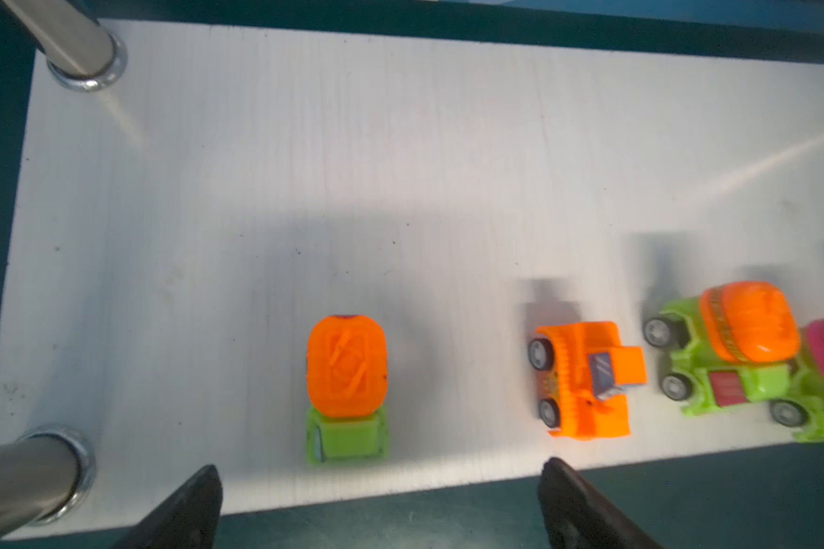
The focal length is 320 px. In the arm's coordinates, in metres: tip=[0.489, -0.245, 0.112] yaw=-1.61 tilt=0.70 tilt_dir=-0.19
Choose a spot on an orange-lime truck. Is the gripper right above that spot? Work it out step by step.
Orange-lime truck: at (347, 390)
Where the gripper would land: (364, 453)
Offset right in the image ≈ -0.009 m
Offset up in the image ≈ 0.024 m
Image right, in the arm's axes = (cos(yaw), sin(yaw)) = (cos(-1.61), sin(-1.61)) = (-0.039, -0.999)
Image up, in the arm's axes = (-sin(yaw), cos(yaw)) = (0.999, -0.039)
Move = offset right × image right + offset up × image up = -0.009 × (-0.039, -0.999) + 0.024 × (0.999, -0.039) = (0.024, 0.008) m
New position = tip + move = (0.489, -0.245) + (0.024, 0.008) = (0.513, -0.237) m
Distance to move = √(0.024² + 0.008²) = 0.025 m
Lined up (within 0.02 m)? 0.025 ≥ 0.02, so no
